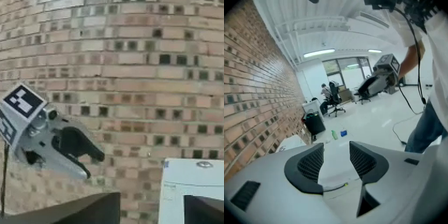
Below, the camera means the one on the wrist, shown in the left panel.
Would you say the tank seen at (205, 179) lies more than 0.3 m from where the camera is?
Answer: yes
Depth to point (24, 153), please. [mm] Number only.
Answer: 267
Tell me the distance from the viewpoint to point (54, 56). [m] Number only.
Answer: 0.810
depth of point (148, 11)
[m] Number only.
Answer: 0.661
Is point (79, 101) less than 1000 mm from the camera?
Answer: yes
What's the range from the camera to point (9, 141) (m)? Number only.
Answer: 0.261
